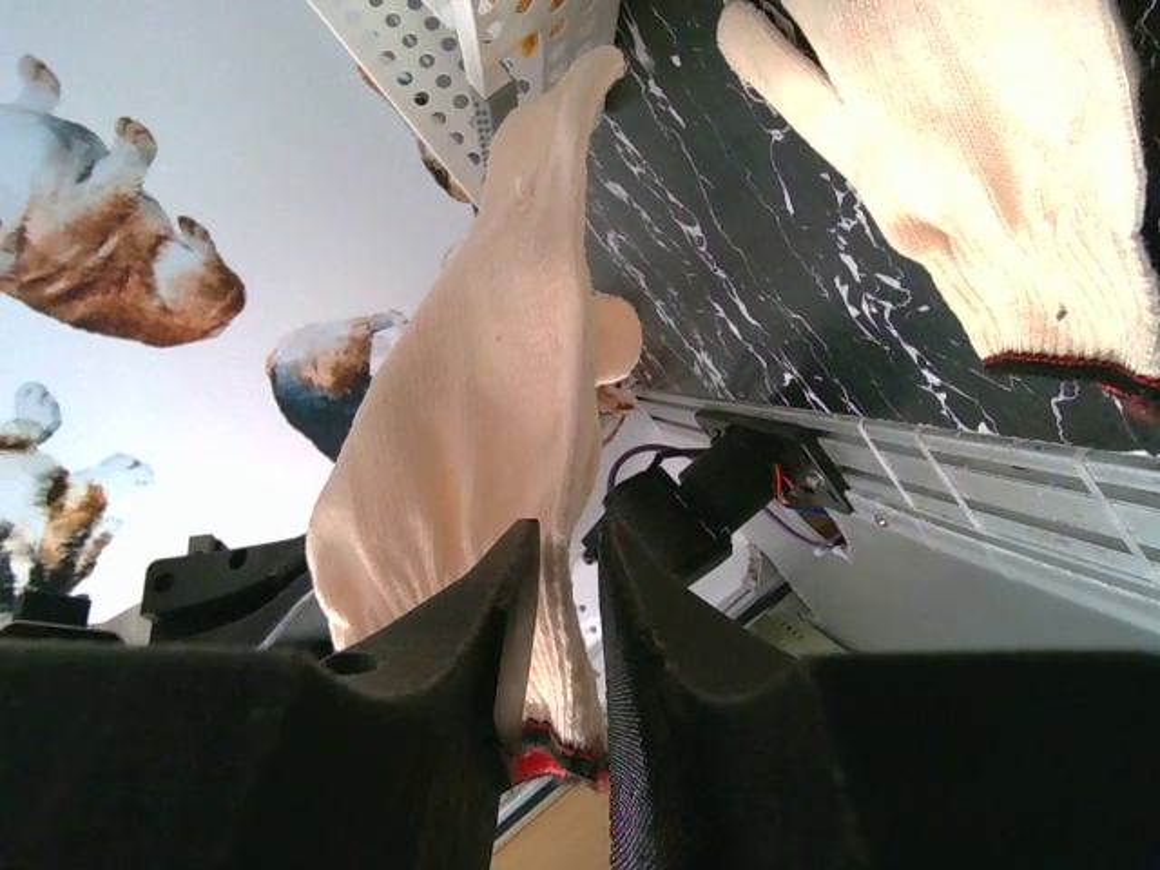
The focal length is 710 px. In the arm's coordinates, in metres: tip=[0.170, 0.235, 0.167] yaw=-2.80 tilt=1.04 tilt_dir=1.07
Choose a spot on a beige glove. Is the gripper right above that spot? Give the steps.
Beige glove: at (976, 118)
Where the gripper would land: (1076, 136)
Offset right in the picture: about -0.019 m
Offset up in the picture: about -0.019 m (as if seen from straight overhead; perspective puts the point's pixel above the landing spot)
Picture right, in the arm's axes = (cos(yaw), sin(yaw)) = (cos(-2.80), sin(-2.80)) = (-0.942, -0.335)
Picture up, in the arm's axes = (-sin(yaw), cos(yaw)) = (0.335, -0.942)
Move = offset right * picture right + offset up * picture up = -0.019 * (-0.942, -0.335) + (-0.019) * (0.335, -0.942) = (0.012, 0.024) m
Target = tip + move = (0.170, 0.235) + (0.012, 0.024) = (0.182, 0.259) m
Distance to move = sqrt(0.012^2 + 0.024^2) = 0.027 m
Lined up (within 0.02 m)? 0.027 >= 0.02, so no
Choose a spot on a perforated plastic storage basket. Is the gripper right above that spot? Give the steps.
Perforated plastic storage basket: at (444, 58)
Where the gripper would land: (1076, 136)
Offset right in the picture: about -0.243 m
Offset up in the picture: about -0.216 m (as if seen from straight overhead; perspective puts the point's pixel above the landing spot)
Picture right, in the arm's axes = (cos(yaw), sin(yaw)) = (cos(-2.80), sin(-2.80)) = (-0.942, -0.335)
Picture up, in the arm's axes = (-sin(yaw), cos(yaw)) = (0.335, -0.942)
Move = offset right * picture right + offset up * picture up = -0.243 * (-0.942, -0.335) + (-0.216) * (0.335, -0.942) = (0.157, 0.285) m
Target = tip + move = (0.170, 0.235) + (0.157, 0.285) = (0.327, 0.520) m
Distance to move = sqrt(0.157^2 + 0.285^2) = 0.325 m
Lined up (within 0.02 m)? 0.325 >= 0.02, so no
